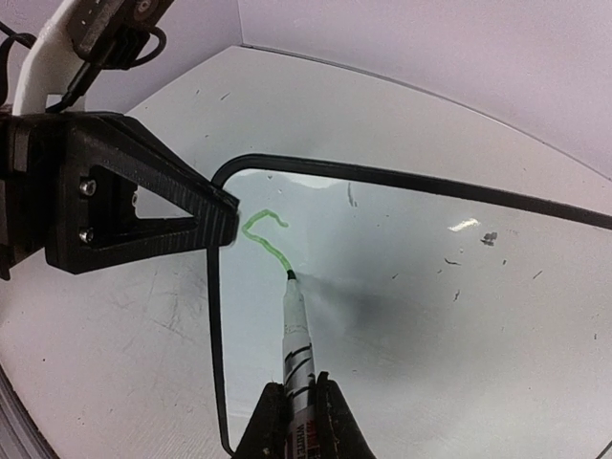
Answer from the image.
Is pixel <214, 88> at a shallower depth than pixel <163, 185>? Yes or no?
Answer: No
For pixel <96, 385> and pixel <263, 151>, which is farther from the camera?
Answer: Pixel <263, 151>
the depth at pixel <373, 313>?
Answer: About 138 mm
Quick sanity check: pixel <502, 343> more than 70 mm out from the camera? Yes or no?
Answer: Yes
